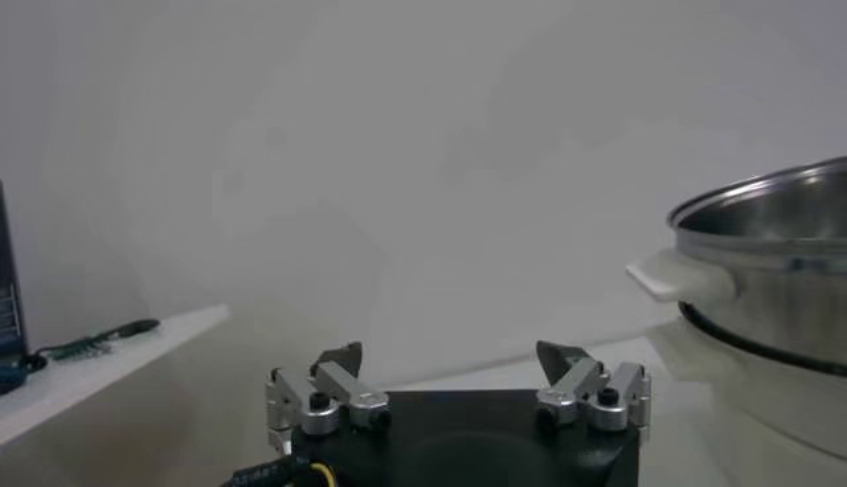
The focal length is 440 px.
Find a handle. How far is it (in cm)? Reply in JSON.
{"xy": [675, 278], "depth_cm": 28.7}
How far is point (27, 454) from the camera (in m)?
0.838
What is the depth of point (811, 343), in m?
0.230
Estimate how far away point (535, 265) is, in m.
0.649
